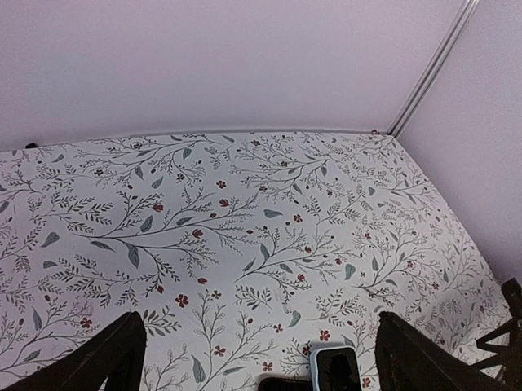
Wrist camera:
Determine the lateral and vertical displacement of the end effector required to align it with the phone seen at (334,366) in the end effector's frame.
Right by 9.6 cm and down by 24.0 cm
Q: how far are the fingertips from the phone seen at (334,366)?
About 28.0 cm
